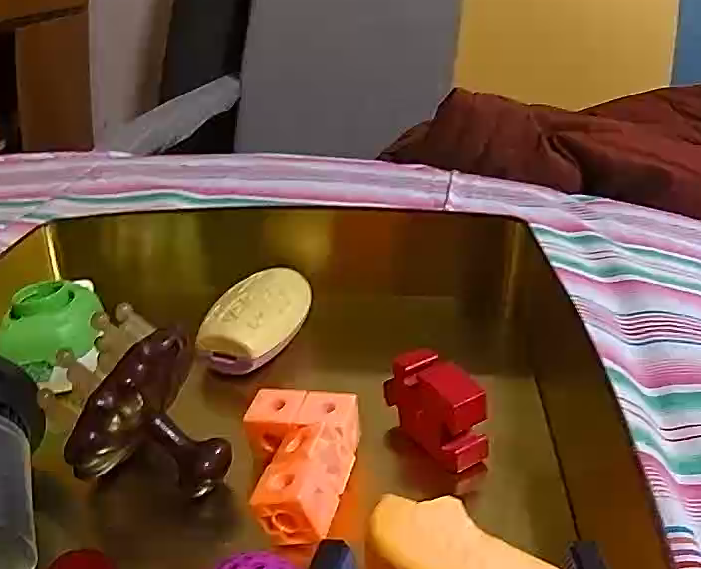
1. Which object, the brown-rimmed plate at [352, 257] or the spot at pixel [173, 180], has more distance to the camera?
This photo doesn't show any brown-rimmed plate.
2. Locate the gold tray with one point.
[571, 335]
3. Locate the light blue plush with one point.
I don't see a light blue plush.
